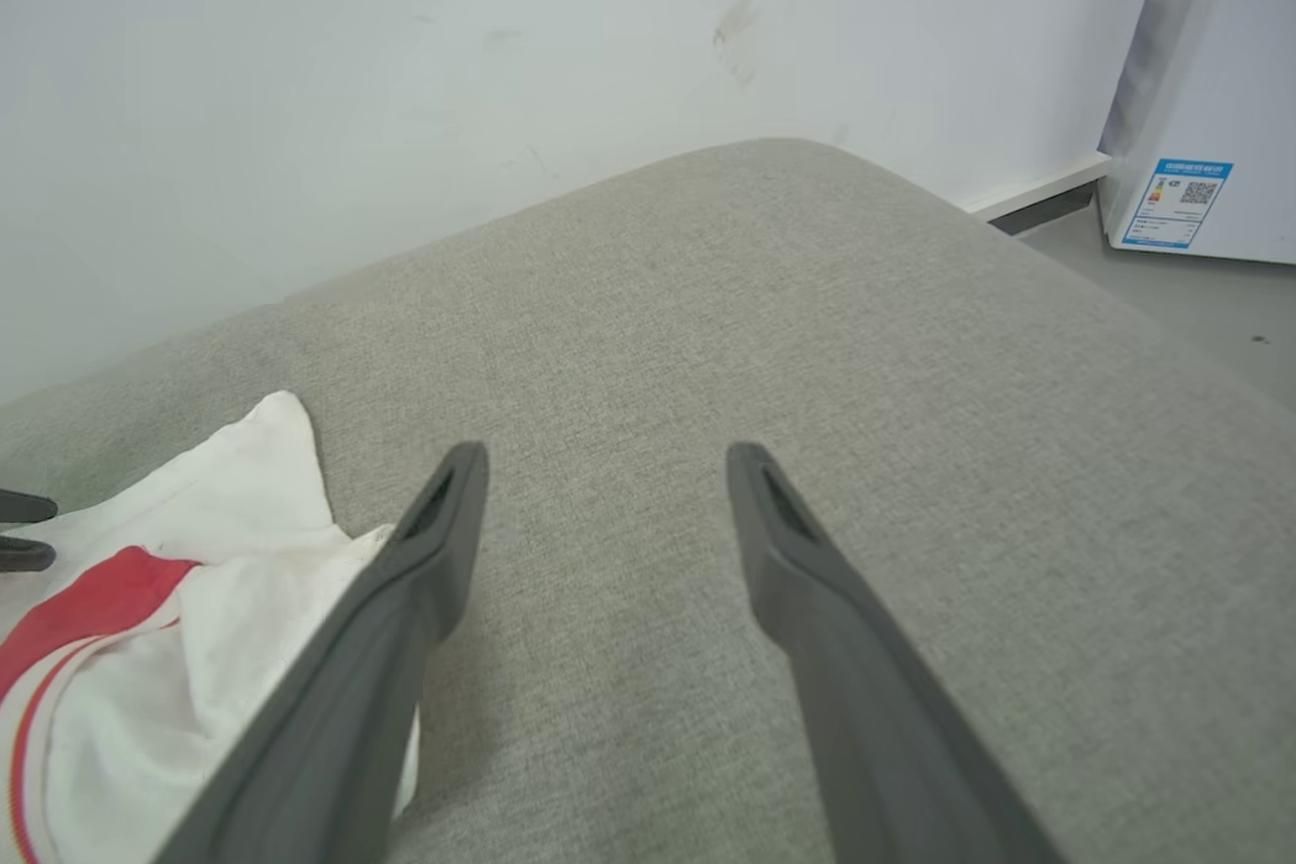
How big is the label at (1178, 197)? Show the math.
Actual span ≈ 9.5 cm
Edge pixels: (1156, 246), (1196, 161)
Span in pixels = √((1196 - 1156)² + (246 - 161)²) = 94 px
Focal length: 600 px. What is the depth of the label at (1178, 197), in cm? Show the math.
Depth = focal length × actual span / span in pixels = 600 × 9.5 / 94 = 60.6 cm
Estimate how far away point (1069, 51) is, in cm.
66.5
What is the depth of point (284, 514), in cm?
23.3
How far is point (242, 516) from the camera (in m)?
0.236
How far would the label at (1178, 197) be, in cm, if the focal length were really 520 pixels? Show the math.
Depth = focal length × actual span / span in pixels = 520 × 9.5 / 94 = 52.6 cm
